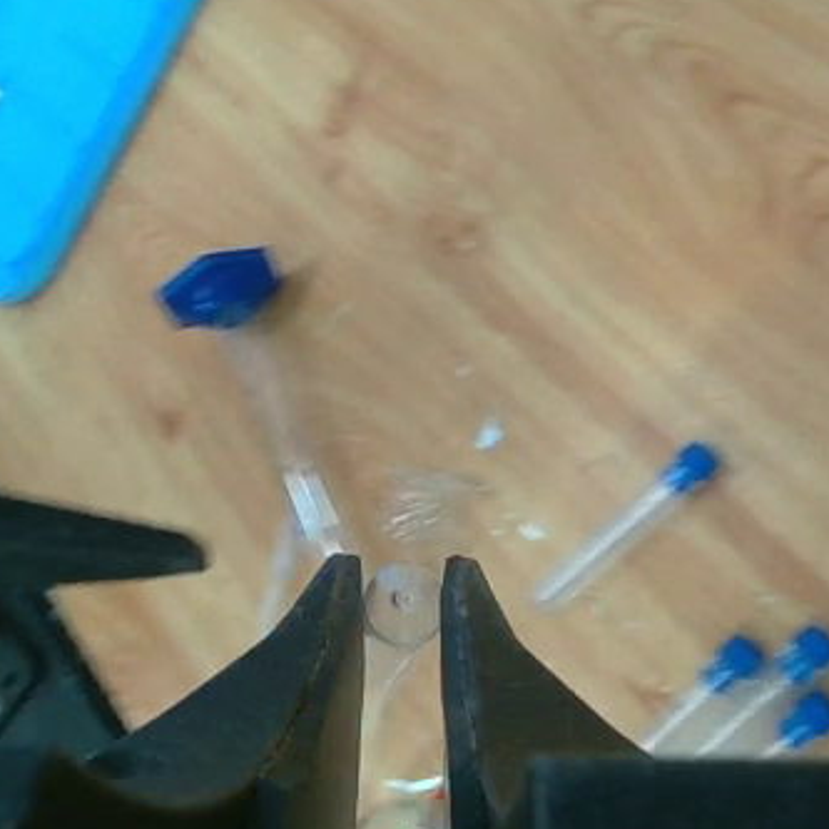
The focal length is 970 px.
Operator: What width must the gripper clear to close on the blue cap at (220, 292)?
Robot: 47 millimeters.
